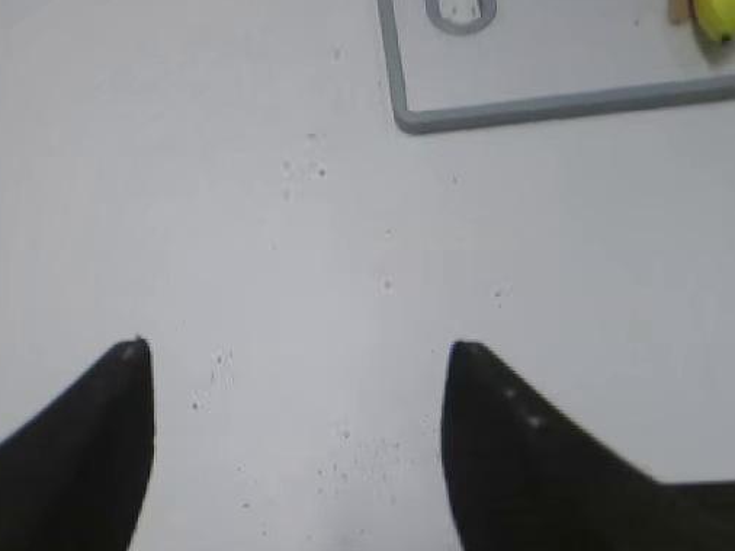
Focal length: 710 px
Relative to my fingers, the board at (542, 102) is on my right.
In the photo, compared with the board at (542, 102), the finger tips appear lower.
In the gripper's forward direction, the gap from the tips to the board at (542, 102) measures 28.9 cm.
